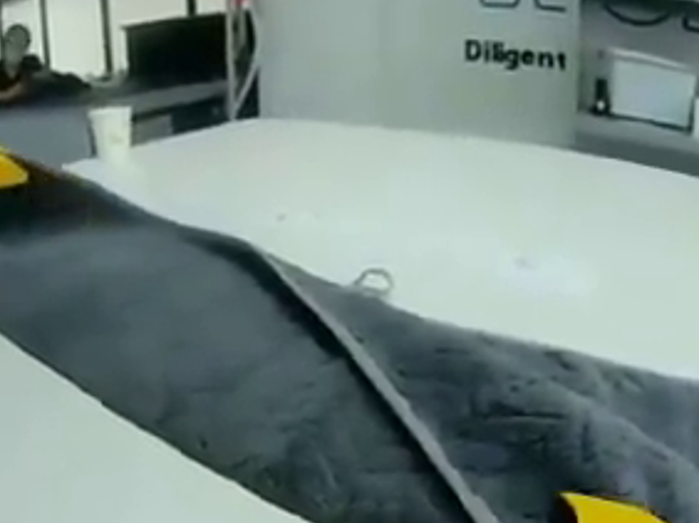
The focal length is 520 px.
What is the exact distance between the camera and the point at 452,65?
2.494 m

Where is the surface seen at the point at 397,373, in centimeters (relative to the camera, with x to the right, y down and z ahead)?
(2.4, 5.3, 24.9)

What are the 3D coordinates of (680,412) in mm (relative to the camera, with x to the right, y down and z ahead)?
(178, 77, 229)

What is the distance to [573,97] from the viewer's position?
178.7 centimetres

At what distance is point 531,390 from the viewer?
8.36 inches

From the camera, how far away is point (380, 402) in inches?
9.38

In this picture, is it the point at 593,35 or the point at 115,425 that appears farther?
the point at 593,35

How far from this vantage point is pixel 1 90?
8.028 ft

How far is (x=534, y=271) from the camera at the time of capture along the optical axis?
407 mm

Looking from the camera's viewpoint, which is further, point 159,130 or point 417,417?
point 159,130

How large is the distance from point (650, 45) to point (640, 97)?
0.456 m

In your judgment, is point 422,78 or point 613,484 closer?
point 613,484

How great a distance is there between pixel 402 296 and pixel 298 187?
299 mm

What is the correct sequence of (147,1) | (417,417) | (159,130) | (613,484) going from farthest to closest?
1. (147,1)
2. (159,130)
3. (417,417)
4. (613,484)

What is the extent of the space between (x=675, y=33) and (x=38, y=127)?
3028 mm

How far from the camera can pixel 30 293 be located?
0.327m

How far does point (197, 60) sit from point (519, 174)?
10.193ft

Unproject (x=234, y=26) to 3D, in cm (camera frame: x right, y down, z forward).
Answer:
(-57.0, -125.3, 253.5)

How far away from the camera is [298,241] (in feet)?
1.487

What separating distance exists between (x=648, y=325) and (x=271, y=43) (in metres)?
2.764

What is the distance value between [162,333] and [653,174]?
828 mm

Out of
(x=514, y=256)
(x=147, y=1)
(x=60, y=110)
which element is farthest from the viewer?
(x=147, y=1)

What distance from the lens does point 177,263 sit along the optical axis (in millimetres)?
368
